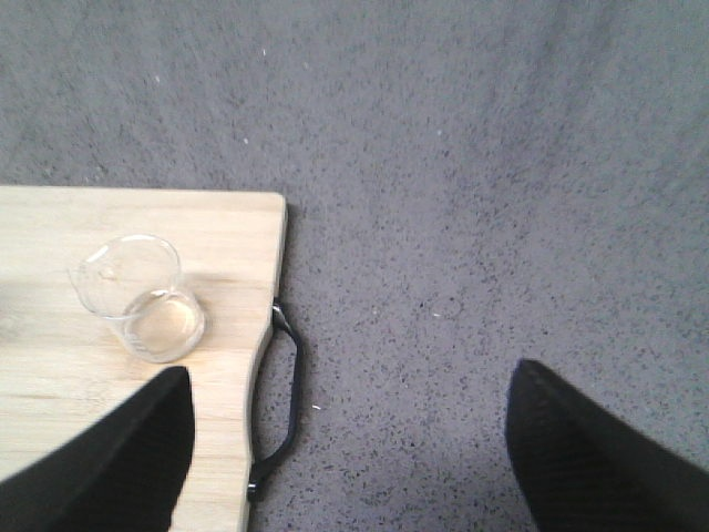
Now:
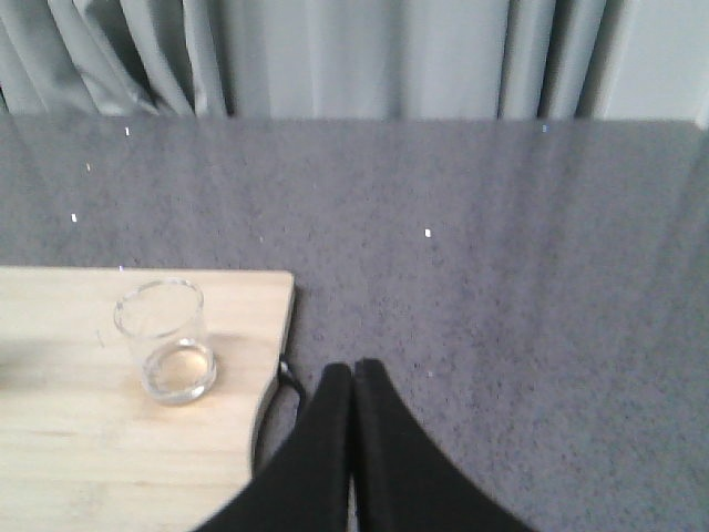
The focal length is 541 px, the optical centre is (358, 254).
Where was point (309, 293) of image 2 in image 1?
[303, 213]
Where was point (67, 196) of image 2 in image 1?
[13, 79]
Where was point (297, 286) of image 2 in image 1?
[289, 205]
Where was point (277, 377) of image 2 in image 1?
[271, 325]
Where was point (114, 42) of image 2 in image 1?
out of view
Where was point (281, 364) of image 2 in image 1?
[275, 308]
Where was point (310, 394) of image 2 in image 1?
[308, 342]
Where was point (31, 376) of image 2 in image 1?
[1, 326]
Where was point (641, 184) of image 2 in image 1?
[690, 64]
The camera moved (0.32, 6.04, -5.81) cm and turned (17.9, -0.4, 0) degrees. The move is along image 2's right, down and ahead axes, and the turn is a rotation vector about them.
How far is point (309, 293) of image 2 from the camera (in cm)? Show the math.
Match in image 1: (303, 213)
Lens distortion: small
With the camera's turn undone = (303, 213) rotated by (-17.9, 0.4, 0) degrees = (305, 385)
Disparity in y = 385 - 293 = 92 px
Pixels from centre = 385 - 254 = 131 px
Depth = (focal length * move down - pixels from centre * move ahead) / disparity = (541 * 6.04 - 131 * (-5.81)) / 92 = (3267.64 - (-761.11)) / 92 = 4028.75 / 92 = 43.8 cm
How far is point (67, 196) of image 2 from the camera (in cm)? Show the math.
Match in image 1: (13, 79)
Lens distortion: small
With the camera's turn undone = (13, 79) rotated by (-17.9, 0.4, 0) degrees = (35, 254)
Disparity in y = 254 - 196 = 58 px
Pixels from centre = 254 - 254 = 0 px
Depth = (focal length * move down - pixels from centre * move ahead) / disparity = (541 * 6.04 - 0 * (-5.81)) / 58 = (3267.64 - 0) / 58 = 3267.64 / 58 = 56.3 cm
